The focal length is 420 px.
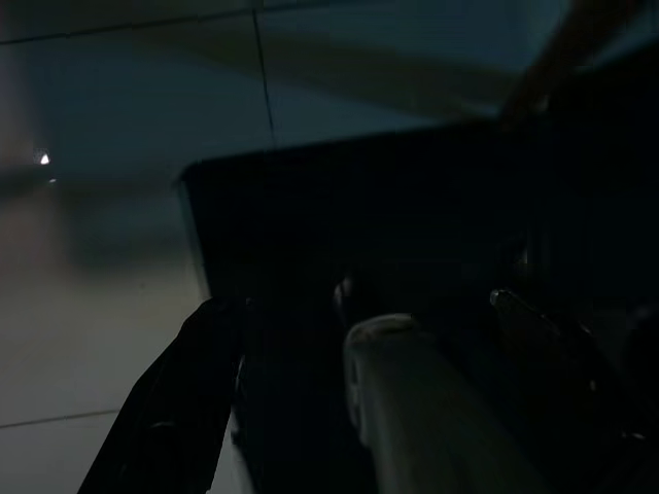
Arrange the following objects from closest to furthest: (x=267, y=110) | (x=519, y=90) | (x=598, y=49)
(x=598, y=49) → (x=519, y=90) → (x=267, y=110)

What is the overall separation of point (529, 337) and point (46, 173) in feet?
2.43

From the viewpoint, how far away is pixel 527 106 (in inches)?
19.94

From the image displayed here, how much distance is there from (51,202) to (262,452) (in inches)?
20.94

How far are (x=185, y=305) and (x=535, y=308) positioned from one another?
0.65 meters

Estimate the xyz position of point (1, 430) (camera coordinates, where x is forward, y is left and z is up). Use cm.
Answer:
(70.0, 55.7, -31.5)

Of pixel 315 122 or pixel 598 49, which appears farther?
pixel 315 122

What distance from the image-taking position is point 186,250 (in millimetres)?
659

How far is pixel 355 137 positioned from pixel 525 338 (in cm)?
57.3

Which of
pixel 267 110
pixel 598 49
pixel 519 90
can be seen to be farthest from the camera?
pixel 267 110

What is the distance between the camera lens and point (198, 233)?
0.66m

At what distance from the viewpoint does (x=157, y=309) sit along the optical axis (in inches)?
26.54

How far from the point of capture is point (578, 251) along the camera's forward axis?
0.66m

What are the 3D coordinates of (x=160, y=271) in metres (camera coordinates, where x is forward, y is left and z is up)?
(0.664, 0.275, -0.044)

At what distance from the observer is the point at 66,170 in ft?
2.10

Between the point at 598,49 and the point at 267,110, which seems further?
the point at 267,110

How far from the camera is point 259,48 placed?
2.031 feet

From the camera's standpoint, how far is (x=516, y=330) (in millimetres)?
97

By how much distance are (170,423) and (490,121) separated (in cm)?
65.5

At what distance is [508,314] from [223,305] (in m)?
0.07

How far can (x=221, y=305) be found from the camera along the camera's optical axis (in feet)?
0.32

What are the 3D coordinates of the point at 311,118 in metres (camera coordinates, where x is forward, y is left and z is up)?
(0.633, 0.033, 0.188)
